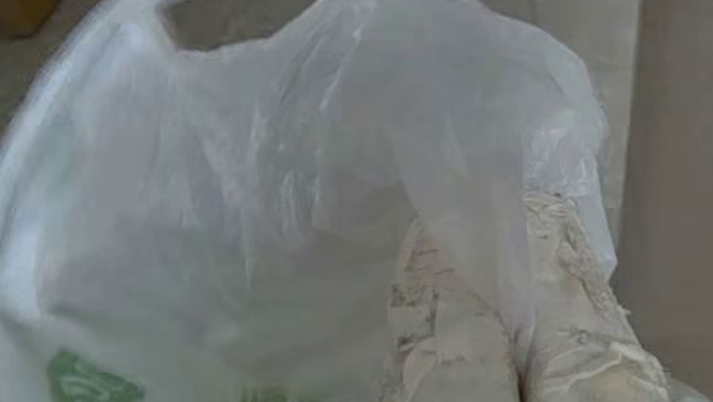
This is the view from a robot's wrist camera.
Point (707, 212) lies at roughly 46.7 cm from the camera.
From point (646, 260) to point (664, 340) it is 9.4 cm.
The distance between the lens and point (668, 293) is 58.5 cm.
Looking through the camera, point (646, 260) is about 66.9 cm away.
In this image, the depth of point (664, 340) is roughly 59.3 cm.
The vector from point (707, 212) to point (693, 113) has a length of 6.6 cm.
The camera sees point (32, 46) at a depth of 171.8 cm.
